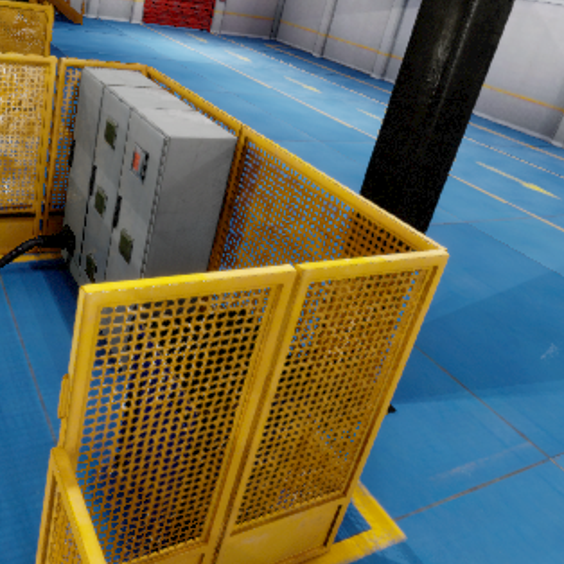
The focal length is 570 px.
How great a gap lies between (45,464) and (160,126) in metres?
2.55

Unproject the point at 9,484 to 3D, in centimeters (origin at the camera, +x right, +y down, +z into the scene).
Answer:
(-183, 133, 385)

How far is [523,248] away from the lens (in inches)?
407

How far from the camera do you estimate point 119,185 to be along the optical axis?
474 cm

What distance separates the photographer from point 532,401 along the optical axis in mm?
6550

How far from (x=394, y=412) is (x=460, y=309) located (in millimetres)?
2561

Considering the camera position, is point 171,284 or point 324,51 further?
point 324,51

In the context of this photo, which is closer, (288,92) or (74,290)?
(74,290)

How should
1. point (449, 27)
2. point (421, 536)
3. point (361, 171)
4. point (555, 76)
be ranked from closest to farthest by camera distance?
point (449, 27)
point (421, 536)
point (361, 171)
point (555, 76)

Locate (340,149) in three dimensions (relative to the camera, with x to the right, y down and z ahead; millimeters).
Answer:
(1235, -3038, 13080)

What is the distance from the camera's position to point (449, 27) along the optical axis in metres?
3.97

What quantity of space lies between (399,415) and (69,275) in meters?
3.51

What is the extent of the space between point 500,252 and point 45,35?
8116mm

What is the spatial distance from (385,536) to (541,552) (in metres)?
1.16

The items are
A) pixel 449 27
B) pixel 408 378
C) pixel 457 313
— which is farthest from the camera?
pixel 457 313

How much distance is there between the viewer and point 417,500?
194 inches

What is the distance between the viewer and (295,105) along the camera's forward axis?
16.2 m

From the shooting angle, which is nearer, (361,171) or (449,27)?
(449,27)

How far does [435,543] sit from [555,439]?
206cm

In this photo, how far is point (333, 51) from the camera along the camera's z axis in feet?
86.1

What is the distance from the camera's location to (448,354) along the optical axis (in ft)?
22.5

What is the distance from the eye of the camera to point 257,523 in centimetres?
363

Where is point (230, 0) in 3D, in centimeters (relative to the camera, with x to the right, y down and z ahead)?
(-249, -1403, 2676)
